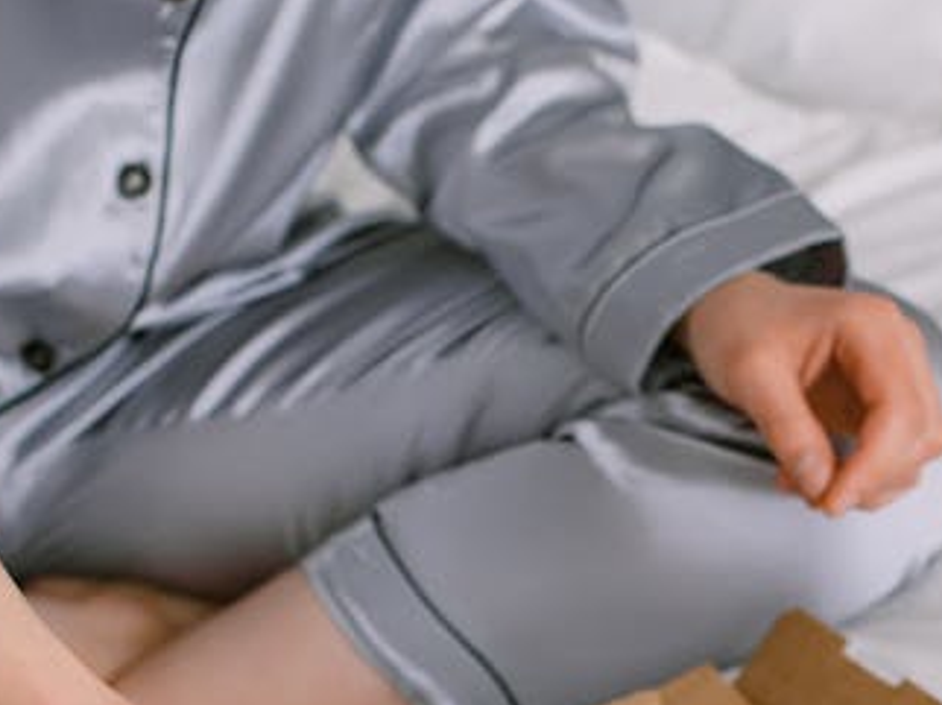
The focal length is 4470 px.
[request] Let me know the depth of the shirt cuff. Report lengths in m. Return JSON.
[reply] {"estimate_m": 1.68}
